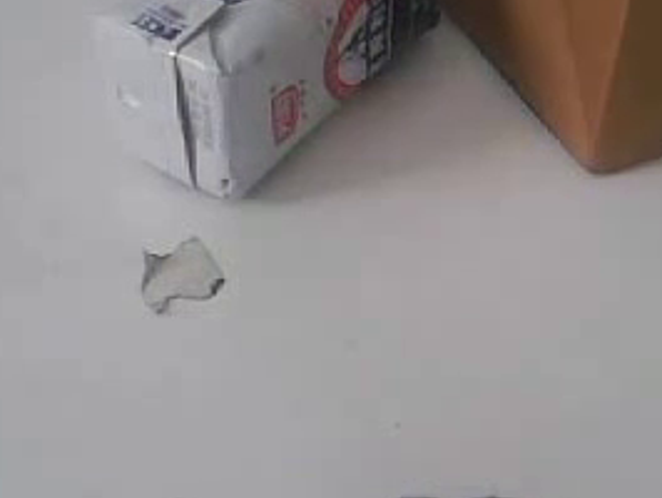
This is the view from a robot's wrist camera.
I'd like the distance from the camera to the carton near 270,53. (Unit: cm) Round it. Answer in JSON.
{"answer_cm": 31}
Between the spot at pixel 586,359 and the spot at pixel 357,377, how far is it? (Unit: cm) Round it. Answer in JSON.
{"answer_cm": 6}
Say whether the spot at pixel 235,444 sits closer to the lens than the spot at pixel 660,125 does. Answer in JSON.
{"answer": true}
